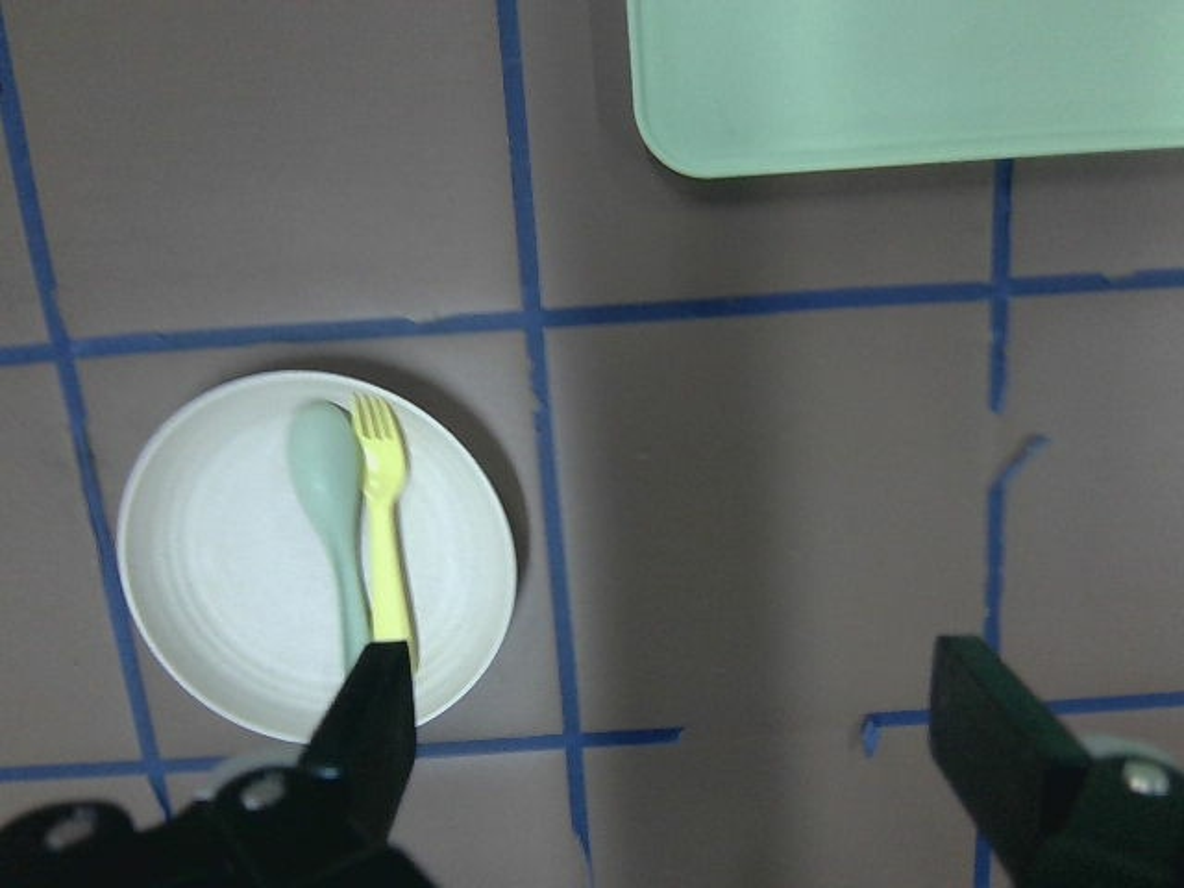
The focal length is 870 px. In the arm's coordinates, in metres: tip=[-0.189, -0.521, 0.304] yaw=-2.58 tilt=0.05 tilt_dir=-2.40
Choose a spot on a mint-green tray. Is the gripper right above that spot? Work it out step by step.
Mint-green tray: pixel (750, 87)
Where the gripper would land: (611, 404)
Offset right in the picture ≈ 0.069 m
Offset up in the picture ≈ 0.154 m
Picture right, in the arm's axes = (cos(yaw), sin(yaw)) = (cos(-2.58), sin(-2.58)) = (-0.846, -0.533)
Picture up, in the arm's axes = (-sin(yaw), cos(yaw)) = (0.533, -0.846)
Move = offset right × picture right + offset up × picture up = 0.069 × (-0.846, -0.533) + 0.154 × (0.533, -0.846) = (0.024, -0.167) m
Goal = tip + move = (-0.189, -0.521) + (0.024, -0.167) = (-0.165, -0.688) m
Length of the move = √(0.024² + (-0.167)²) = 0.169 m
Lined up (within 0.02 m)? 0.169 ≥ 0.02, so no
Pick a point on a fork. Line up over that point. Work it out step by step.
Fork: pixel (376, 426)
Where the gripper would land: (611, 404)
Offset right in the picture ≈ -0.121 m
Offset up in the picture ≈ -0.006 m
Picture right, in the arm's axes = (cos(yaw), sin(yaw)) = (cos(-2.58), sin(-2.58)) = (-0.846, -0.533)
Picture up, in the arm's axes = (-sin(yaw), cos(yaw)) = (0.533, -0.846)
Move = offset right × picture right + offset up × picture up = -0.121 × (-0.846, -0.533) + (-0.006) × (0.533, -0.846) = (0.099, 0.070) m
Goal = tip + move = (-0.189, -0.521) + (0.099, 0.070) = (-0.090, -0.451) m
Length of the move = √(0.099² + 0.070²) = 0.121 m
Already lined up (within 0.02 m)? 0.121 ≥ 0.02, so no
